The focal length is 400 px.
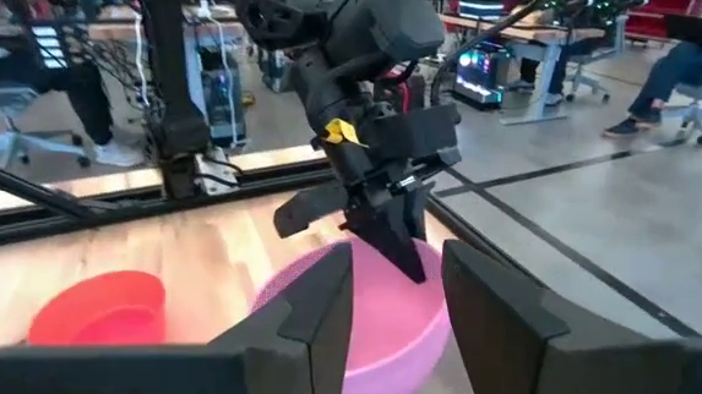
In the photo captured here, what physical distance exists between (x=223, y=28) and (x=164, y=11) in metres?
1.656

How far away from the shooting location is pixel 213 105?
248.2 centimetres

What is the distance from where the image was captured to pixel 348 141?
0.988 ft

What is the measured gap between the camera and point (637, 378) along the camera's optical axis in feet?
0.135

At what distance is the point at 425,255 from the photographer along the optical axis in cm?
31.2

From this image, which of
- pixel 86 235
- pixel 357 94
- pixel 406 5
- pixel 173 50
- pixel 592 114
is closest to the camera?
pixel 406 5

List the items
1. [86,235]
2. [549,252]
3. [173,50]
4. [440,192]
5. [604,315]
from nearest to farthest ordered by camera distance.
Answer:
[173,50]
[86,235]
[604,315]
[549,252]
[440,192]

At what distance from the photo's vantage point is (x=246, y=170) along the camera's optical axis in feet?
2.409

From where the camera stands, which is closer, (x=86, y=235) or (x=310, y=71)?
(x=310, y=71)

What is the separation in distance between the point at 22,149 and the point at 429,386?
285.2cm

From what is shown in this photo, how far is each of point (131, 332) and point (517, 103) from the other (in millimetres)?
3676

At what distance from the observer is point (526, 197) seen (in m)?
2.160

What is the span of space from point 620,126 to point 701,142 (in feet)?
1.966

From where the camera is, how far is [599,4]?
9.316 feet

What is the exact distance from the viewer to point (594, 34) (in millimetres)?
2964

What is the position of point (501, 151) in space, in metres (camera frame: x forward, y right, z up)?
(2.704, 1.047, 0.319)

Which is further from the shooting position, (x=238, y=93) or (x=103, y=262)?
(x=238, y=93)

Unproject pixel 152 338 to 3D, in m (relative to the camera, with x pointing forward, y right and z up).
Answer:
(0.414, -0.206, -0.147)

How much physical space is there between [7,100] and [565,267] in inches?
105.31

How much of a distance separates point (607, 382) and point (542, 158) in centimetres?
287.5

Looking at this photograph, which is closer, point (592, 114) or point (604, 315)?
point (604, 315)

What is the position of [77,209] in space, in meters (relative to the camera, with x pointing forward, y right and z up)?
(0.588, -0.401, -0.019)

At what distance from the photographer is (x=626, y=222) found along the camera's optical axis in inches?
77.04
